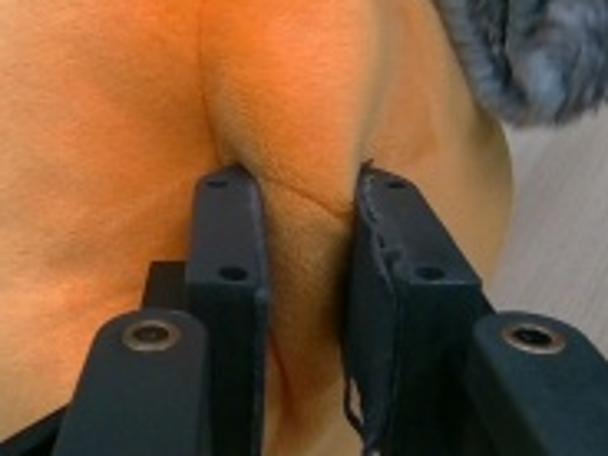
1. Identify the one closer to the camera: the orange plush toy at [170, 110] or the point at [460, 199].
The orange plush toy at [170, 110]
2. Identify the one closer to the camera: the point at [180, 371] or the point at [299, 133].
The point at [180, 371]
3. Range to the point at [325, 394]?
10.0 cm
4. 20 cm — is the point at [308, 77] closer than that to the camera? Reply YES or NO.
YES
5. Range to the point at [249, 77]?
9.5 cm
